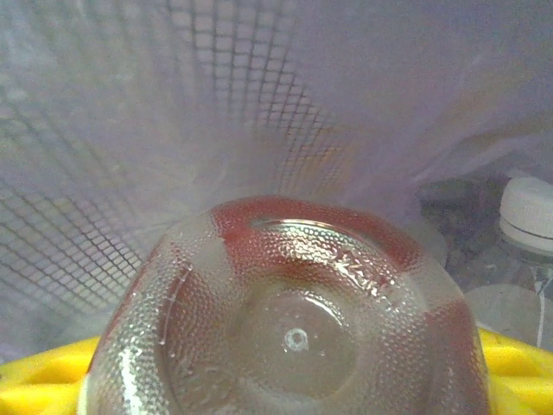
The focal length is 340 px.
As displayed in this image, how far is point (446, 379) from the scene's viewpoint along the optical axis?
2.51 inches

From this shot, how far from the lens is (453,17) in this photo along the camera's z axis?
0.839 feet

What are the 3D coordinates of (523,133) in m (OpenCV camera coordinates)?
(0.176, -0.053, 0.239)

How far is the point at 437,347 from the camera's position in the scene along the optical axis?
6.7cm

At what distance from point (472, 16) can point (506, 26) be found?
0.082 feet

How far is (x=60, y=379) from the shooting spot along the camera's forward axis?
7.2 centimetres

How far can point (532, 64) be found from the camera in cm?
23.8

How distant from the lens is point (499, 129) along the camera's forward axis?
24.6 cm

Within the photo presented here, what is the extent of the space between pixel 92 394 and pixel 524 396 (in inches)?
2.94

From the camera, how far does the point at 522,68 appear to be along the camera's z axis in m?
0.240

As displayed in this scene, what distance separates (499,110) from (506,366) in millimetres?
234

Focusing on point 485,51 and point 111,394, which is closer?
point 111,394

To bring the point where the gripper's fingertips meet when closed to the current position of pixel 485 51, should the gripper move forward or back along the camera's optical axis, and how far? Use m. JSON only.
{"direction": "forward", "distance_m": 0.157}

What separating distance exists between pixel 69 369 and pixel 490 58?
30.6 centimetres

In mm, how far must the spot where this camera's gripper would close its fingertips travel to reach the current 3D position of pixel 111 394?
47

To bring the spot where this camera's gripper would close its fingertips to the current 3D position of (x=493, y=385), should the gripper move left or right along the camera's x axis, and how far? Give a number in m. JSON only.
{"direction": "right", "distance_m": 0.037}

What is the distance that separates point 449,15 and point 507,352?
27.1 centimetres

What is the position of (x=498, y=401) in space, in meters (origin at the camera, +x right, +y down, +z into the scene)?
(0.036, 0.032, 0.055)

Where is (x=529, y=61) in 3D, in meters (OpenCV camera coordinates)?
(0.180, -0.105, 0.239)

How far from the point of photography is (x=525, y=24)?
0.796 feet

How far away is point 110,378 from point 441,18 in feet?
1.006

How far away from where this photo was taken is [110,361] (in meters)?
0.060
